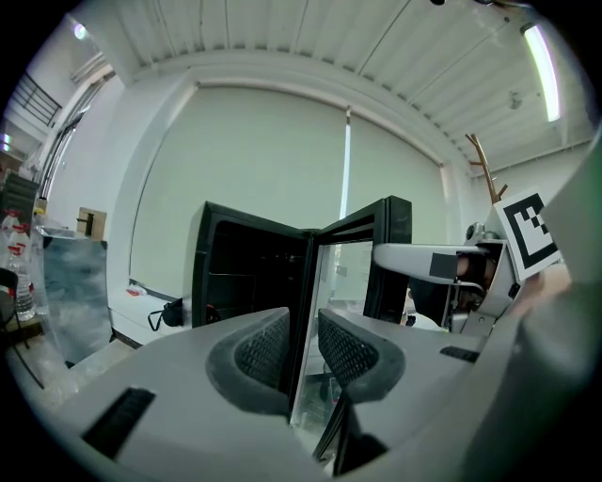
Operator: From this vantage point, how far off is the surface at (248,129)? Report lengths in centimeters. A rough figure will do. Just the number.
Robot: 101
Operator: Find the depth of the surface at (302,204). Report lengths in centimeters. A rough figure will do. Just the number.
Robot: 107
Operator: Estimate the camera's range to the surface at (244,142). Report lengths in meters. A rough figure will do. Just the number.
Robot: 1.00
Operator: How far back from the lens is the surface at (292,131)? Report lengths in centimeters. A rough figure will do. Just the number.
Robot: 110
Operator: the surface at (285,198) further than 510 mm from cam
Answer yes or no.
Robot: yes
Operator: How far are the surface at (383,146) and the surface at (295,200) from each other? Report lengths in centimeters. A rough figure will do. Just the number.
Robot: 124
